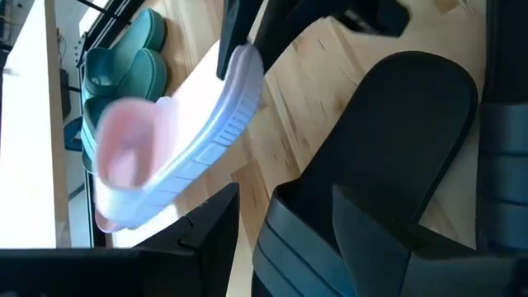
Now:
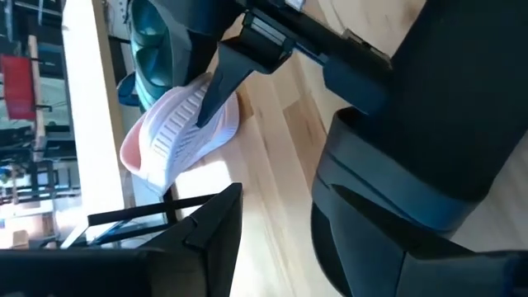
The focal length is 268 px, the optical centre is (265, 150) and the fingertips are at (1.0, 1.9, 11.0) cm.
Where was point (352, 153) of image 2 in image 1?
[288, 227]
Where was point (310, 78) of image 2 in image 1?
[257, 148]
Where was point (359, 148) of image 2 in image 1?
[294, 225]
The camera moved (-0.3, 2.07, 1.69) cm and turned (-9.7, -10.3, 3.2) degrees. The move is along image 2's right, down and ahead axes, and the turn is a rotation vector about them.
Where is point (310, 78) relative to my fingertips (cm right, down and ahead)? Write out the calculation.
Same point in image 1: (257, 148)
Lens distortion: small
Corrected for the turn = (257, 148) rotated by (9.7, 10.3, -3.2) degrees = (304, 101)
Shift in y = 101 − 78 = 23 px
Pixels from centre = 101 − 150 = -49 px
Depth = (focal length × move down − pixels from centre × move ahead) / shift = (268 × 2.07 − (-49) × 1.69) / 23 = (554.76 − (-82.81)) / 23 = 637.57 / 23 = 27.7 cm
Right of the camera = (x − centre x) × depth / focal length = (310 − 265) × 27.7 / 268 = 4.7 cm
Down from the camera = (y − centre y) × depth / focal length = (78 − 150) × 27.7 / 268 = -7.4 cm
Offset = (right, down, depth) − fingertips = (4.7, -7.4, 27.7) − (1.0, 1.9, 11.0) = (3.7, -9.3, 16.7) cm
Between the fingers? no
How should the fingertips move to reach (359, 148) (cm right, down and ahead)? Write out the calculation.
Same point in image 1: (294, 225)
Lens distortion: small
Corrected for the turn = (294, 225) rotated by (9.7, 10.3, -3.2) degrees = (346, 177)
Shift in y = 177 − 148 = 29 px
Pixels from centre = 177 − 150 = 27 px
Depth = (focal length × move down − pixels from centre × move ahead) / shift = (268 × 2.07 − 27 × 1.69) / 29 = (554.76 − 45.63) / 29 = 509.13 / 29 = 17.6 cm
Right of the camera = (x − centre x) × depth / focal length = (359 − 265) × 17.6 / 268 = 6.2 cm
Down from the camera = (y − centre y) × depth / focal length = (148 − 150) × 17.6 / 268 = -0.1 cm
Offset = (right, down, depth) − fingertips = (6.2, -0.1, 17.6) − (1.0, 1.9, 11.0) = (5.2, -2.0, 6.6) cm
Between the fingers? no
